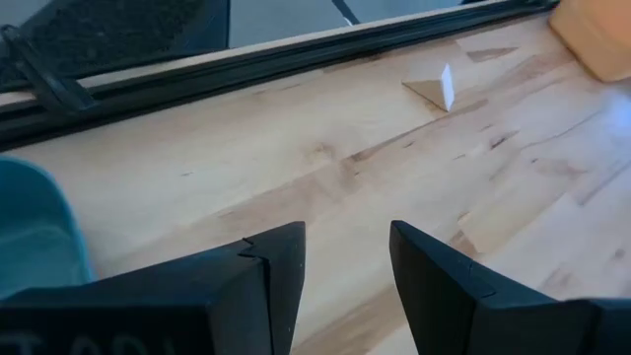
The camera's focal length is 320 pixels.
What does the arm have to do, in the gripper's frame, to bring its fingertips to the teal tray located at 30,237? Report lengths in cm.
Roughly 17.9 cm to the left, 3.9 cm down and 6.5 cm forward.
